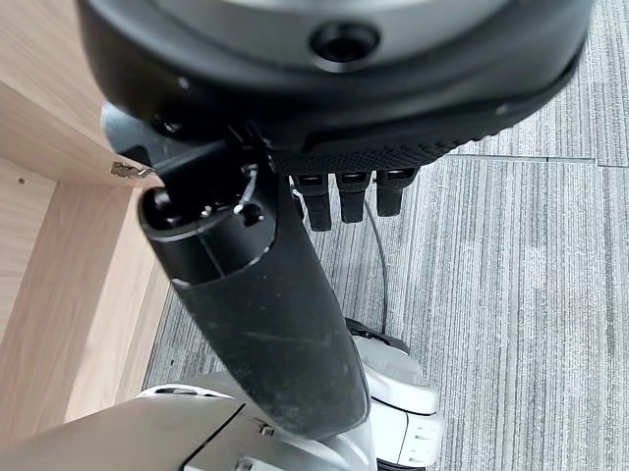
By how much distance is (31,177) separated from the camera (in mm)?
612

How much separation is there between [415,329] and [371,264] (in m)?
0.149

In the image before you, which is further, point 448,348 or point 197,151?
point 448,348

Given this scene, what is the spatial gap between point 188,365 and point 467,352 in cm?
55.9

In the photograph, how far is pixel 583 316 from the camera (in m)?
0.509

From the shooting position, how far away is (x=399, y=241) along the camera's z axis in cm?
60.7

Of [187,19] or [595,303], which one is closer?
[187,19]

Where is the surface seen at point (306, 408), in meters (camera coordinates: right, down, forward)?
(-0.003, 0.058, 0.105)

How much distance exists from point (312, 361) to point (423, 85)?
0.258ft

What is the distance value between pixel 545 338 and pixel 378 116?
2.077 ft

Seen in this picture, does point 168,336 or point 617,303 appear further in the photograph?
point 168,336

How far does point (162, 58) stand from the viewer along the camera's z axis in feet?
0.137

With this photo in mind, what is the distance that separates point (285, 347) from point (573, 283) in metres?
0.642

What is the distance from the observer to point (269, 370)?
90 millimetres

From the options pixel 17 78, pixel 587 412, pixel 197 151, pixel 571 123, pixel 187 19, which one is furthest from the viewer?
pixel 571 123

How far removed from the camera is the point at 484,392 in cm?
51.6

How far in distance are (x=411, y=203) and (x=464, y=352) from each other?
11.83 inches

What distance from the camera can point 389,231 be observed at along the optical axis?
61.6 centimetres

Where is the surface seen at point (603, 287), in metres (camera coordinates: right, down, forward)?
(0.504, 0.074, 0.512)

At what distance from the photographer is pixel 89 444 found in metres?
0.128

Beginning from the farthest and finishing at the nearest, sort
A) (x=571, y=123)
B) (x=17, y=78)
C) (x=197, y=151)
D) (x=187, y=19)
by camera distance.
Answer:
(x=571, y=123) > (x=17, y=78) > (x=197, y=151) > (x=187, y=19)

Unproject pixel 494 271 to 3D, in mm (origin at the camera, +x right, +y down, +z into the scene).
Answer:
(339, 49, 556)

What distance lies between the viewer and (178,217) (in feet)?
0.219
